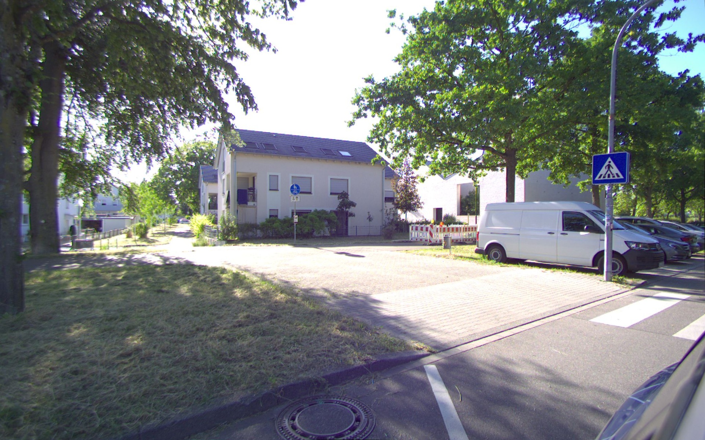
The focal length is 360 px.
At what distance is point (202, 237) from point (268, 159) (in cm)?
868

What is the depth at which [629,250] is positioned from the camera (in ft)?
31.2

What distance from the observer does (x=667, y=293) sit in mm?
7513

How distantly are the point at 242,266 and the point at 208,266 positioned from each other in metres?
0.95

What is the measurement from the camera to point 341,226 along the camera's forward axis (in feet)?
104

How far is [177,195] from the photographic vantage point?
77.1 m

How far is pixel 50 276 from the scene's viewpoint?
8.35m

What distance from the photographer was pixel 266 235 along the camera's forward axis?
28.5 meters

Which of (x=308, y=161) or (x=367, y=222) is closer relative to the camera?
(x=308, y=161)

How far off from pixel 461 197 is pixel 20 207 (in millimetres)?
51527

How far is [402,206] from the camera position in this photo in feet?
129

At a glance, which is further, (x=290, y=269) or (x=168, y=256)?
(x=168, y=256)

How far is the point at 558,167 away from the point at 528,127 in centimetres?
510

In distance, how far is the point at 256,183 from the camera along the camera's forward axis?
31.2 metres

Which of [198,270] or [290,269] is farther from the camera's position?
[290,269]

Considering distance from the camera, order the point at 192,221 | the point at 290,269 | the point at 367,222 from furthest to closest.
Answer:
the point at 192,221 > the point at 367,222 > the point at 290,269

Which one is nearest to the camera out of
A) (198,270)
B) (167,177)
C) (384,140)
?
(198,270)

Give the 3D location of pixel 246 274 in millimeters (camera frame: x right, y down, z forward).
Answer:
(-2599, 1442, 9388)

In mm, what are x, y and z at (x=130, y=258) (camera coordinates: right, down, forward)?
(-7309, 1380, 12271)

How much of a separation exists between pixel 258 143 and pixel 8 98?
92.7 ft

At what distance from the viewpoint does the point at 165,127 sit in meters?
16.5

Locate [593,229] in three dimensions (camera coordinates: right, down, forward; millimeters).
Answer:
(6844, 366, 10167)

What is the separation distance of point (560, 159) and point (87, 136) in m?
26.9
